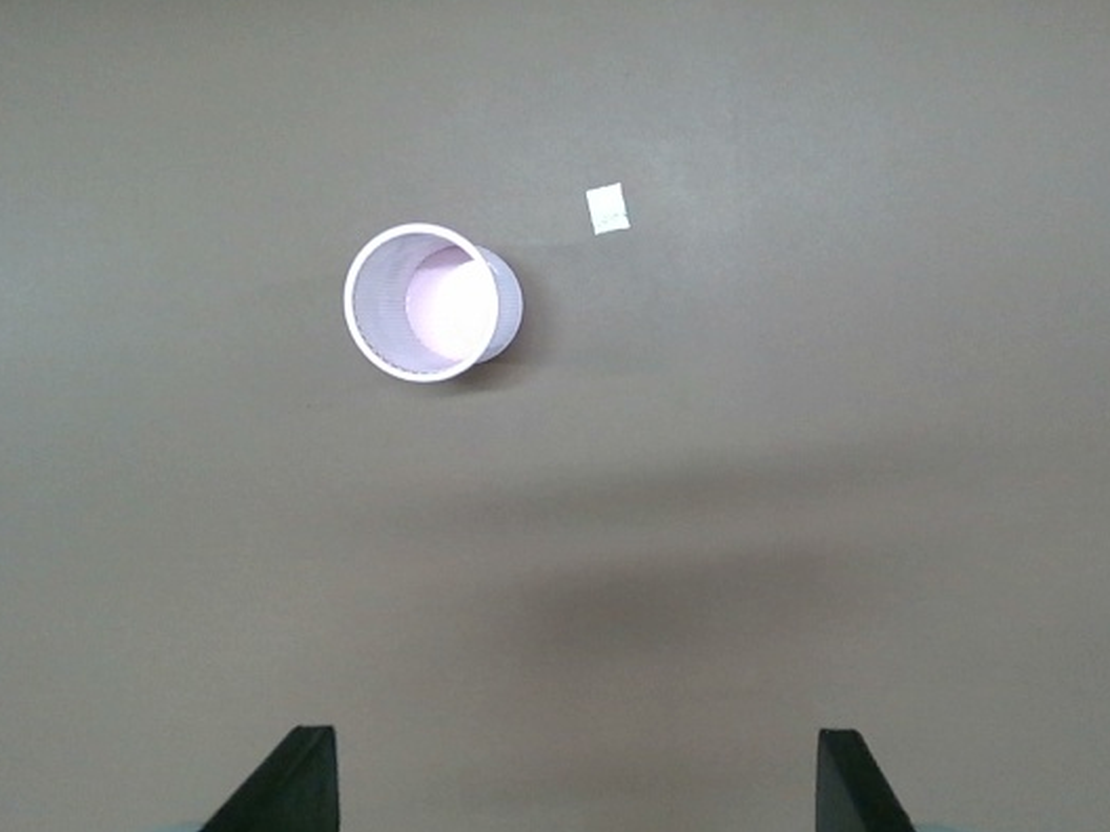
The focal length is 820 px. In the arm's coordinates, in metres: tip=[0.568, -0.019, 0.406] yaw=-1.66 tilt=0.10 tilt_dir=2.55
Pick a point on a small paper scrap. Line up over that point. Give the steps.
Small paper scrap: at (608, 211)
Spot straight below the gripper: (646, 422)
Offset right in the picture ≈ -0.024 m
Offset up in the picture ≈ 0.144 m
Picture right, in the arm's axes = (cos(yaw), sin(yaw)) = (cos(-1.66), sin(-1.66)) = (-0.089, -0.996)
Picture up, in the arm's axes = (-sin(yaw), cos(yaw)) = (0.996, -0.089)
Move = offset right × picture right + offset up × picture up = -0.024 × (-0.089, -0.996) + 0.144 × (0.996, -0.089) = (0.146, 0.011) m
Target = tip + move = (0.568, -0.019) + (0.146, 0.011) = (0.714, -0.008) m
Length of the move = √(0.146² + 0.011²) = 0.146 m
Lined up before the move (within 0.02 m)? 0.146 ≥ 0.02, so no
